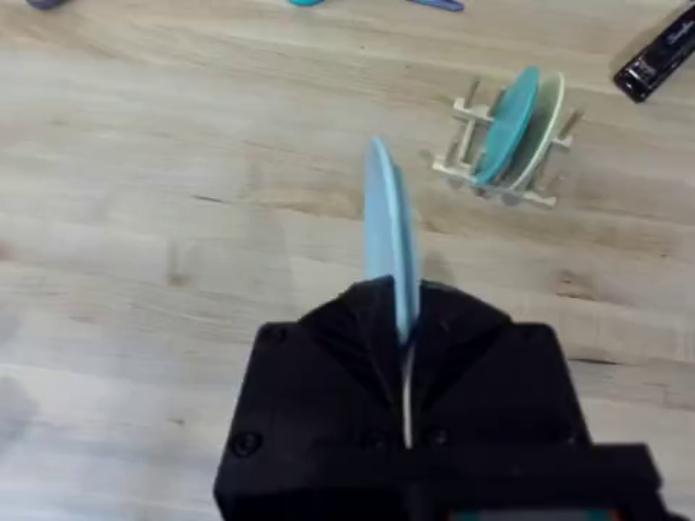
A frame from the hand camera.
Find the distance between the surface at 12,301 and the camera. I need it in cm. About 52.9 cm
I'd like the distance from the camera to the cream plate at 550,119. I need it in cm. About 41.2 cm
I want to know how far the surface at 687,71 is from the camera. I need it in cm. About 54.3 cm
